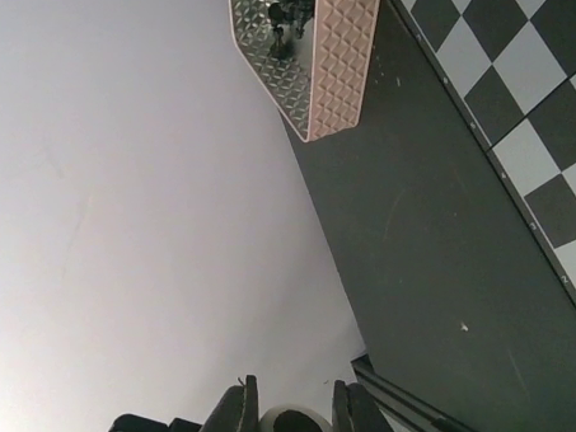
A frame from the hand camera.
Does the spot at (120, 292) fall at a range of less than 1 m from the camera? Yes
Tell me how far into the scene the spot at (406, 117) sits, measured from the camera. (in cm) 37.0 cm
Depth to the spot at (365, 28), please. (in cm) 36.4 cm
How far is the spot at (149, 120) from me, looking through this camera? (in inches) 25.7 in
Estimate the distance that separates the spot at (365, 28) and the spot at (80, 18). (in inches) 17.2 in
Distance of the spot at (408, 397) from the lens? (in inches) 22.1 in
